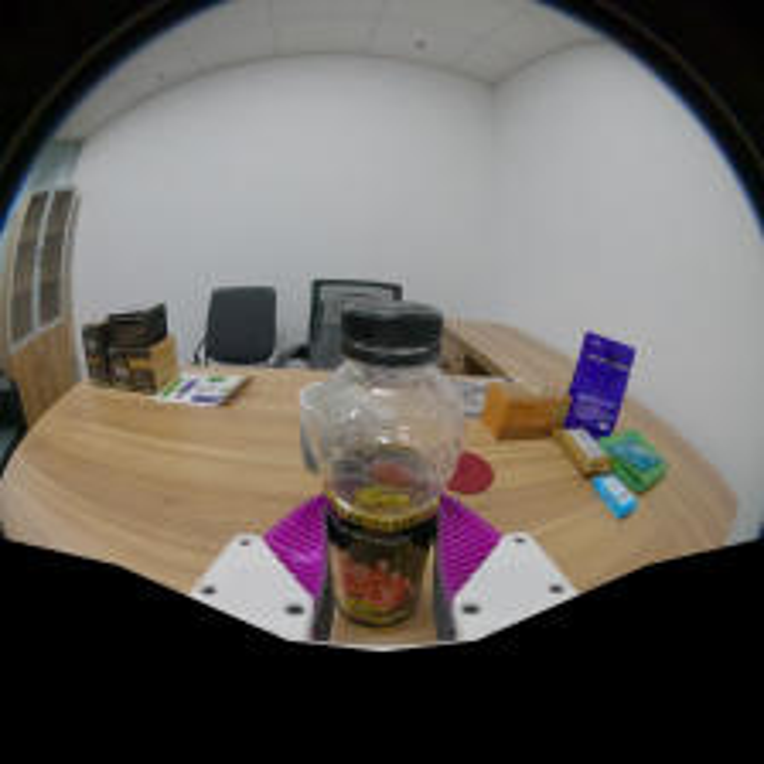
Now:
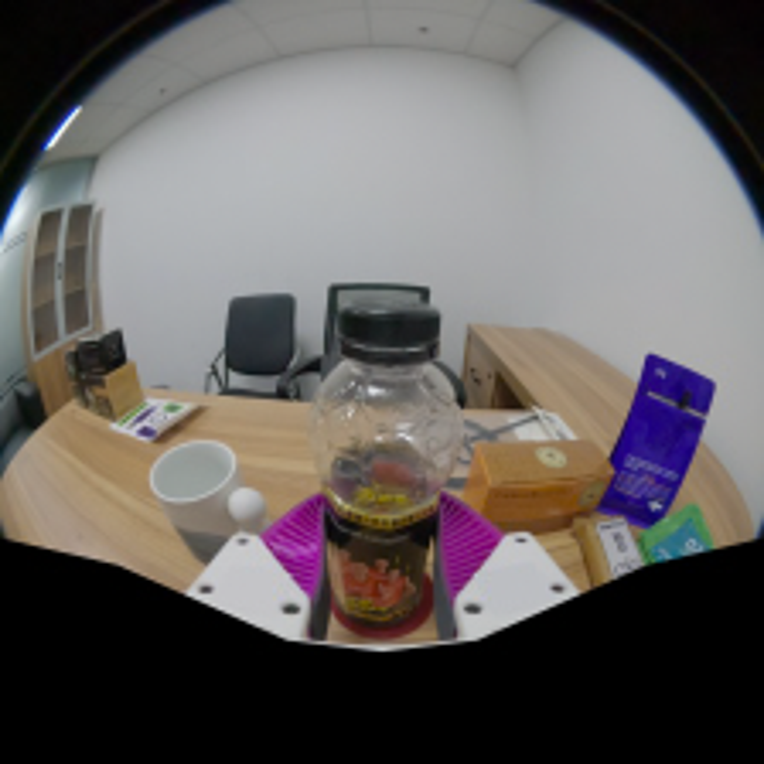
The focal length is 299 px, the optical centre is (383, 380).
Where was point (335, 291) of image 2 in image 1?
[318, 286]
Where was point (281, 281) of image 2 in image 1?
[262, 274]
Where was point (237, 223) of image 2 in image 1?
[219, 217]
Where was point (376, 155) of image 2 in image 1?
[357, 162]
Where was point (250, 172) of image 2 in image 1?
[236, 168]
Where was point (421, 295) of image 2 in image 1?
[393, 291]
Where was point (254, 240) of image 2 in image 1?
[235, 234]
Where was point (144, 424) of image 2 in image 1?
[194, 393]
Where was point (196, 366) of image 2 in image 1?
hidden
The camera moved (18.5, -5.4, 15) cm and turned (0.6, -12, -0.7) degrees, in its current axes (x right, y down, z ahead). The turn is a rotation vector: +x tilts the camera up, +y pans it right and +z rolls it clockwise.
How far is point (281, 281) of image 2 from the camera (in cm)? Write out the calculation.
In image 1: (262, 274)
Lens distortion: too large to triangulate
Estimated depth ≈ 148.1 cm
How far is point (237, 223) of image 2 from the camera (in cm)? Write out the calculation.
In image 1: (219, 217)
Lens distortion: too large to triangulate
Estimated depth ≈ 135.0 cm
